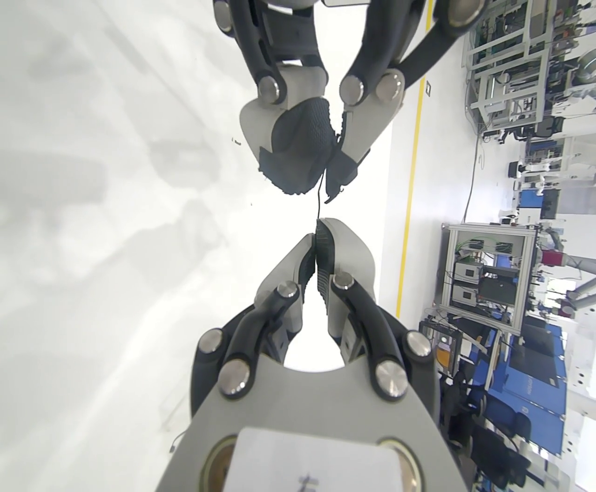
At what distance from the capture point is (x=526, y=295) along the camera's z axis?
2.476 metres

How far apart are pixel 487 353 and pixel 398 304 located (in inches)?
56.42

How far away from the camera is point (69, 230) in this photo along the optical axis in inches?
6.81

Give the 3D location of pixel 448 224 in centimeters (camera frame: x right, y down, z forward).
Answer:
(196.0, -8.4, 305.2)

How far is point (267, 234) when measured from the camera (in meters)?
0.301

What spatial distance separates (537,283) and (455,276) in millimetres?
924

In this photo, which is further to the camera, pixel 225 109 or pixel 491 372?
pixel 491 372

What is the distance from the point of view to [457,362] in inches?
102.09

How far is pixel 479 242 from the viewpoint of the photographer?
274.2 cm

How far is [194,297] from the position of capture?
0.244 m

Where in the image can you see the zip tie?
(318, 198)

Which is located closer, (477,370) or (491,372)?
(491,372)

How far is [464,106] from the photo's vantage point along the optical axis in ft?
9.878

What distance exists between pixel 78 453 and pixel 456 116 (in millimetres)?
3814

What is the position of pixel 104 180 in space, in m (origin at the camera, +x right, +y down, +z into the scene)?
(-0.188, -0.044, 0.184)

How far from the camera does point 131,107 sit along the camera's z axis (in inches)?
7.52

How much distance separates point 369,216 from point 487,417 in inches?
165.77

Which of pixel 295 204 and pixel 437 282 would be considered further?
pixel 437 282
